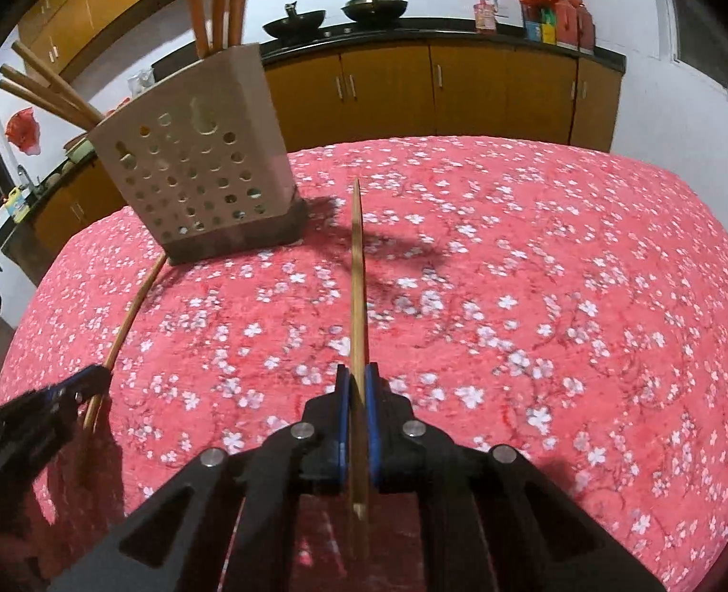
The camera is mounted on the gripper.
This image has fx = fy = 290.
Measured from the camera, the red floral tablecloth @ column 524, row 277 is 160 mm away.
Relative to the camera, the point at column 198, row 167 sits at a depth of 154 mm.
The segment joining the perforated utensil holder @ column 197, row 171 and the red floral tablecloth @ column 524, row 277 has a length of 218 mm.
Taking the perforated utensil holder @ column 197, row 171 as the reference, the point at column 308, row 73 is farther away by 799 mm.
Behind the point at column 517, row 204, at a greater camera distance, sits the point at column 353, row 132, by 986 mm.
